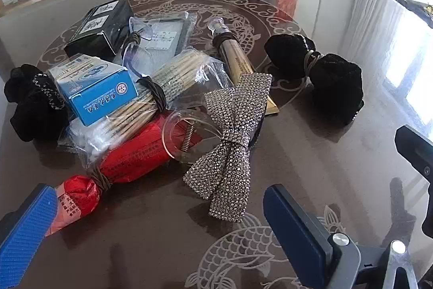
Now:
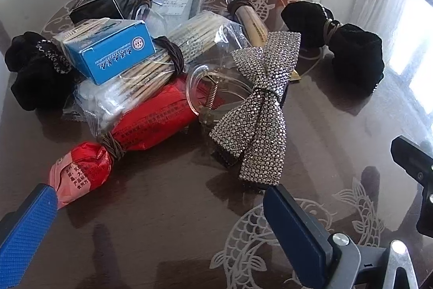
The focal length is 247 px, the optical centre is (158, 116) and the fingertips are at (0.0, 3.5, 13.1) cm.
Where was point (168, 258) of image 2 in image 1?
[147, 277]
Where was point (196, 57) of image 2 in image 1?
[177, 96]
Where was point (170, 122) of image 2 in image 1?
[151, 159]
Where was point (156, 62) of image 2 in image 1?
[140, 102]
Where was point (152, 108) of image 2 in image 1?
[135, 146]
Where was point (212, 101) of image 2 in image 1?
[189, 140]
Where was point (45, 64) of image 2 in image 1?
[41, 100]
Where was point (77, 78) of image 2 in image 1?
[70, 114]
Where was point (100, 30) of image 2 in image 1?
[89, 73]
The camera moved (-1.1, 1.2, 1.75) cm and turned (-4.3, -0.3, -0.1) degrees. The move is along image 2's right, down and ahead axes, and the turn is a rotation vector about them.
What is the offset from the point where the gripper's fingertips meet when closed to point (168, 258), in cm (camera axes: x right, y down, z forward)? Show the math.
Same point in image 1: (147, 277)
Lens distortion: too large to triangulate
Depth: about 11.8 cm
Right of the camera: about 0.6 cm
Down from the camera: about 7.7 cm
Offset = (right, down, depth) - fingertips = (0.6, 7.7, 11.8) - (0.0, 3.5, 13.1) = (0.6, 4.2, -1.3) cm
Between the fingers? no
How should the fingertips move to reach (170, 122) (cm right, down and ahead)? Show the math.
Same point in image 1: (151, 159)
Lens distortion: small
With the camera's turn undone = (151, 159) rotated by (4.3, 0.3, 0.1) degrees = (152, 140)
Disparity in x = 152 - 170 = -18 px
Pixels from centre = 152 - 158 = -6 px
Depth = (focal length * move right - pixels from centre * move ahead) / disparity = (247 * (-1.1) - (-6) * 1.75) / (-18) = (-271.7 - (-10.5)) / (-18) = -261.2 / (-18) = 14.5 cm
Right of the camera = (x - centre x) * depth / focal length = (170 - 158) * 14.5 / 247 = 0.7 cm
Down from the camera = (y - centre y) * depth / focal length = (122 - 116) * 14.5 / 247 = 0.4 cm
Offset = (right, down, depth) - fingertips = (0.7, 0.4, 14.5) - (0.0, 3.5, 13.1) = (0.7, -3.1, 1.4) cm
Between the fingers? no
